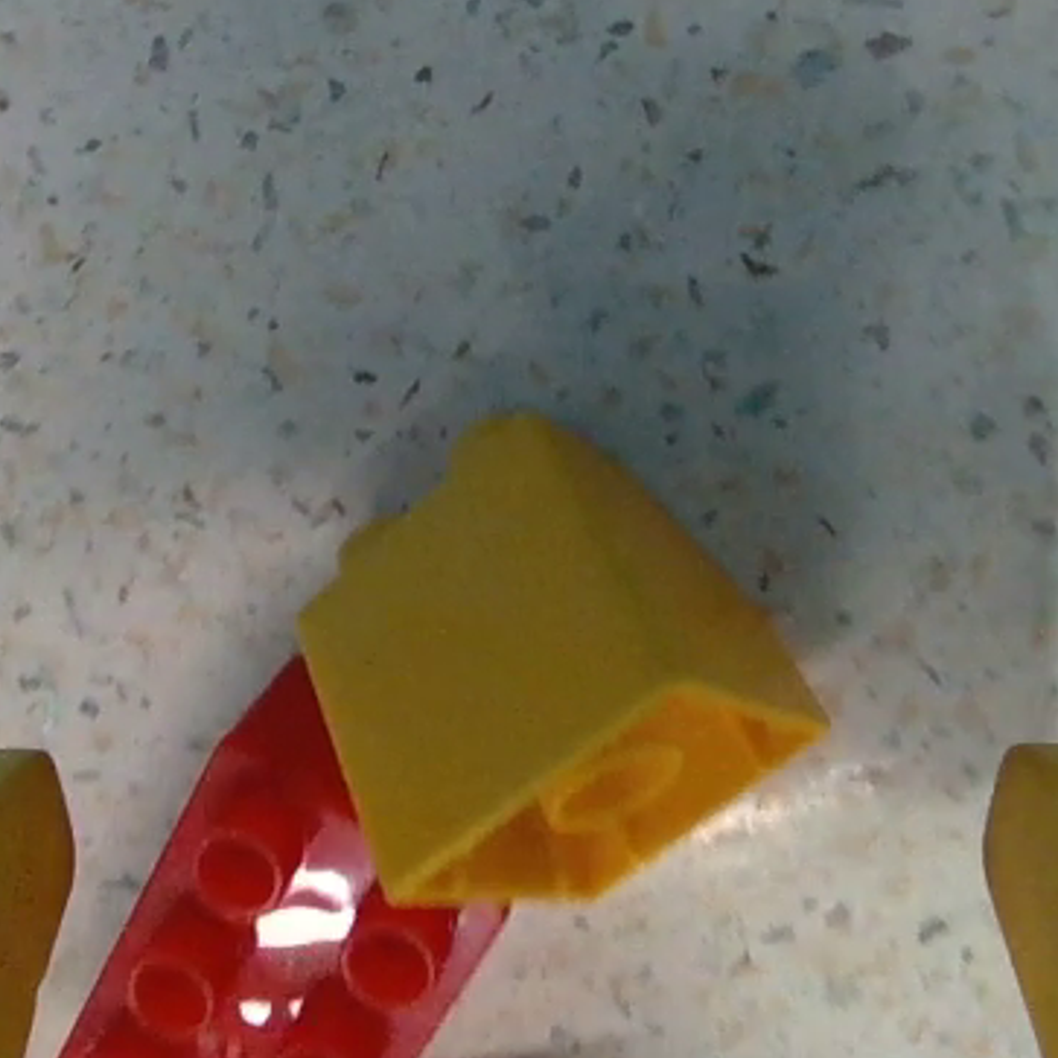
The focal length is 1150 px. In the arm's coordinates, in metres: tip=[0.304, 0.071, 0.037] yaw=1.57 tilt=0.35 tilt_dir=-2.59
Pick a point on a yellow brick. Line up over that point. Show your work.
Yellow brick: at (549, 683)
Spot straight below the gripper: (525, 808)
Error right in the picture ~ 0.002 m
Error up in the picture ~ 0.012 m
Picture right, in the arm's axes = (cos(yaw), sin(yaw)) = (cos(1.57), sin(1.57)) = (0.001, 1.000)
Picture up, in the arm's axes = (-sin(yaw), cos(yaw)) = (-1.000, 0.001)
Move = error right * picture right + error up * picture up = 0.002 * (0.001, 1.000) + 0.012 * (-1.000, 0.001) = (-0.012, 0.002) m
Target = tip + move = (0.304, 0.071) + (-0.012, 0.002) = (0.292, 0.073) m
Length of the move = sqrt((-0.012)**2 + 0.002**2) = 0.012 m
Lined up already (within 0.02 m)? 0.012 < 0.02, so yes
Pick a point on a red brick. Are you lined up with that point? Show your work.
Red brick: at (257, 942)
Spot straight below the gripper: (525, 808)
Error right in the picture ~ -0.028 m
Error up in the picture ~ -0.021 m
Picture right, in the arm's axes = (cos(yaw), sin(yaw)) = (cos(1.57), sin(1.57)) = (0.001, 1.000)
Picture up, in the arm's axes = (-sin(yaw), cos(yaw)) = (-1.000, 0.001)
Move = error right * picture right + error up * picture up = -0.028 * (0.001, 1.000) + (-0.021) * (-1.000, 0.001) = (0.021, -0.028) m
Target = tip + move = (0.304, 0.071) + (0.021, -0.028) = (0.325, 0.043) m
Length of the move = sqrt(0.021**2 + (-0.028)**2) = 0.035 m
Lined up (within 0.02 m)? 0.035 >= 0.02, so no
